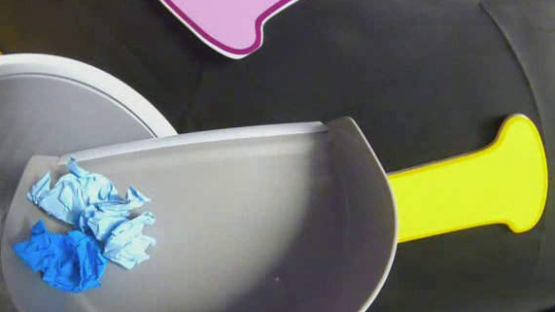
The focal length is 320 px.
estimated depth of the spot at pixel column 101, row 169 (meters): 0.167
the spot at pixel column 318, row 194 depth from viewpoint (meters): 0.174
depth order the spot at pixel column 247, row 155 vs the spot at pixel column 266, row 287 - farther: spot at pixel column 247, row 155
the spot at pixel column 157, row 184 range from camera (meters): 0.167
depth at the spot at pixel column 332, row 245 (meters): 0.156
